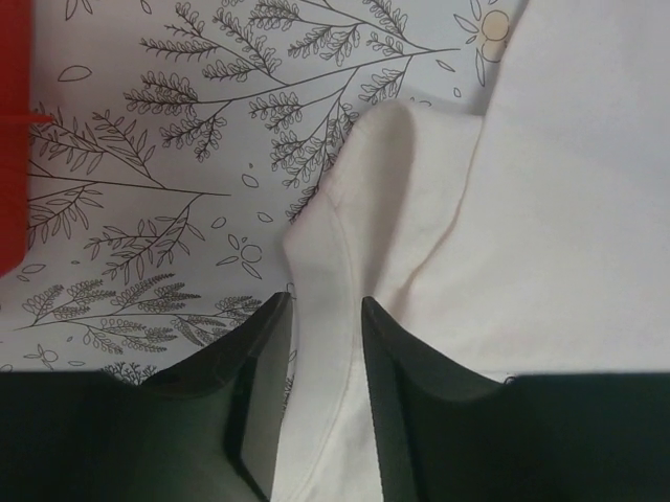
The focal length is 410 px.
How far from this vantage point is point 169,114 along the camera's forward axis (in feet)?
0.482

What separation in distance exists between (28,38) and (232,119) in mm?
68

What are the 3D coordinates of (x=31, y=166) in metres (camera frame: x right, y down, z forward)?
(-0.107, -0.032, 0.148)

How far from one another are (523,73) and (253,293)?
0.449 ft

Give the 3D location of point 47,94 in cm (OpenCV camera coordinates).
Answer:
(-9.7, -5.6, 14.1)

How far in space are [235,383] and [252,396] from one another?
1.5cm

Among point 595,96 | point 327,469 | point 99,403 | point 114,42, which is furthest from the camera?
point 327,469

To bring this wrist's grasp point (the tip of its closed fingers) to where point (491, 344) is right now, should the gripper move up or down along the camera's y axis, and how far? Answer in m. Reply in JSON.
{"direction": "down", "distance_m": 0.021}

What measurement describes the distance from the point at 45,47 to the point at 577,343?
24.4 centimetres

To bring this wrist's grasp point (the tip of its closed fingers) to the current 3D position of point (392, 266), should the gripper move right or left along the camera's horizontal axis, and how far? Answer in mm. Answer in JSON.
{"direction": "right", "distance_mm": 27}

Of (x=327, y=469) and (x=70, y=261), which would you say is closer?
(x=70, y=261)

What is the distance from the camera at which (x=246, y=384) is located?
80 mm

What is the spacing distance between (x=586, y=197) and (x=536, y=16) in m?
0.075

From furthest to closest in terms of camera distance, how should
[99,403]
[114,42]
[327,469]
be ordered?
[327,469]
[114,42]
[99,403]

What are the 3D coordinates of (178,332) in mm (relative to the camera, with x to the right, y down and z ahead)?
(-63, 33, 174)

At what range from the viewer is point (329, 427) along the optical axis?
0.634ft

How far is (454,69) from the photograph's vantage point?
152 mm

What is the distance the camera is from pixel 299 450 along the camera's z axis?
0.196 m

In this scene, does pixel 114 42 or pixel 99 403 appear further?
pixel 114 42

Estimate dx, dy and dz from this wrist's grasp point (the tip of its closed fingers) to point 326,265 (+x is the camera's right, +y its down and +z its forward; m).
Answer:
(0.001, -0.014, 0.019)

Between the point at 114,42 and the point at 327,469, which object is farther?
the point at 327,469

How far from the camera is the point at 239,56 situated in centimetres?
14.3

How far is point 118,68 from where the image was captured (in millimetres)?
141

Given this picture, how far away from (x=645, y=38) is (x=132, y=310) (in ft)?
0.750

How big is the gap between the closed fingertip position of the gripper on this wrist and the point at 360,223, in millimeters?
36

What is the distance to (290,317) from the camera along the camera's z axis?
156 mm

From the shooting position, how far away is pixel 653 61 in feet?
0.519
